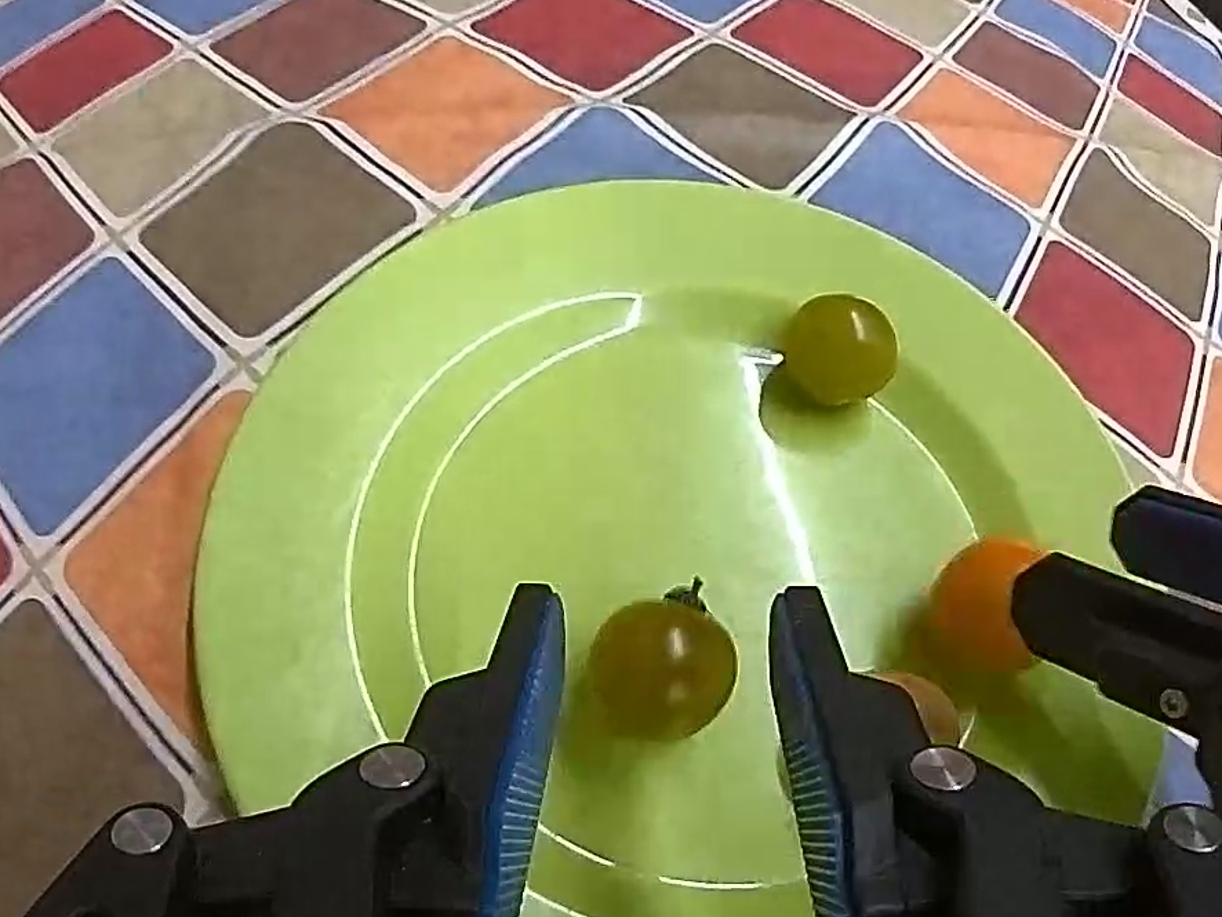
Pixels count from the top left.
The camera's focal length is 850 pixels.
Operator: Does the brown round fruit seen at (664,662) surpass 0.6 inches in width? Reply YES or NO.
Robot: YES
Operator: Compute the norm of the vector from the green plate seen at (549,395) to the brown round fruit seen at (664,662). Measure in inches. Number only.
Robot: 3.1
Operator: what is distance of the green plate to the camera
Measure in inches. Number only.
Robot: 8.0
